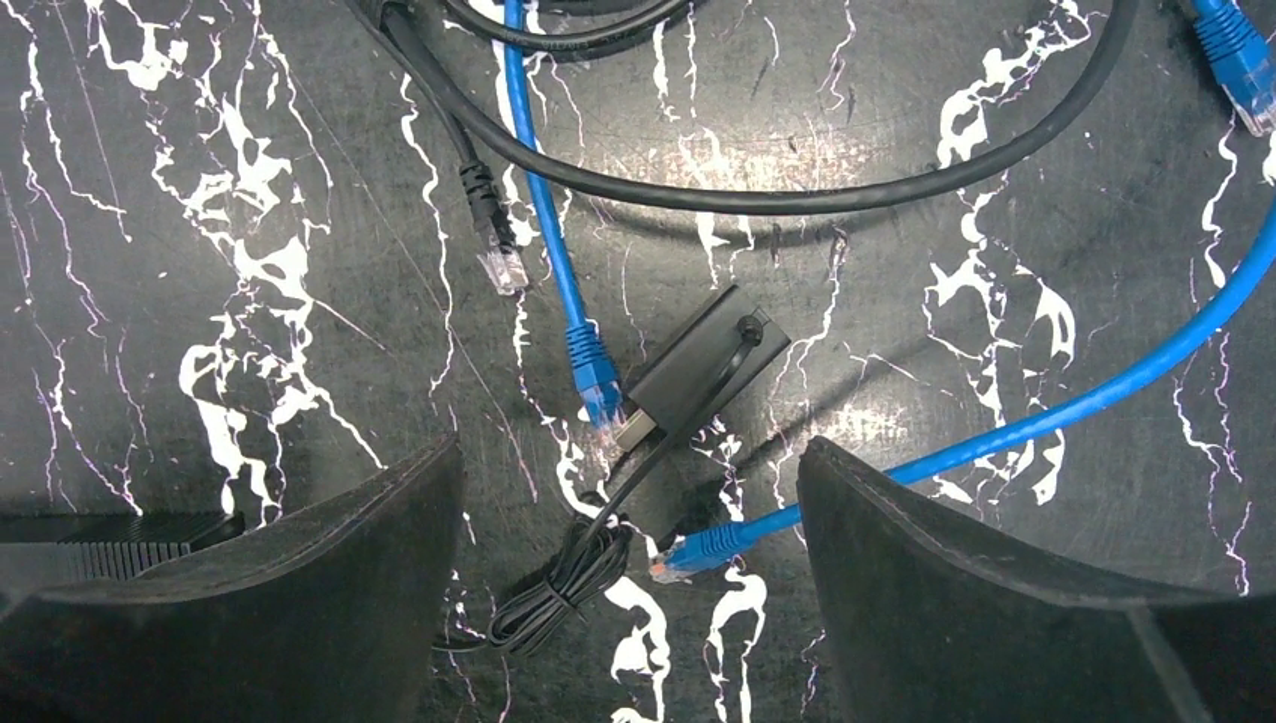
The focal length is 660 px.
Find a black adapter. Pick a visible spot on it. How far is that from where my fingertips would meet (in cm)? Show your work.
Where the fingertips would meet: pixel (604, 445), depth ≈ 14.9 cm
Black adapter: pixel (671, 380), depth ≈ 20.3 cm
Forward = object depth - fingertip depth = 20.3 - 14.9 = 5.4 cm
Right of the fingertips ≈ 1.8 cm
Down from the fingertips ≈ -1.4 cm
Straight-line distance = sqrt(forward^2 + right^2 + down^2) = sqrt(5.4^2 + 1.8^2 + (-1.4)^2) = 5.9 cm
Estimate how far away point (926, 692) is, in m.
0.083
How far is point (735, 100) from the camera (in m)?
0.223
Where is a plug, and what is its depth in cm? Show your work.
Location: (503, 262)
Edge pixels: (471, 163), (510, 295)
Apparent size = sqrt((510 - 471)^2 + (295 - 163)^2) = 138 px
Actual size ≈ 4.7 cm
Distance = focal length * actual size / apparent size = 660 * 4.7 / 138 = 22.5 cm
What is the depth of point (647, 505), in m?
0.245
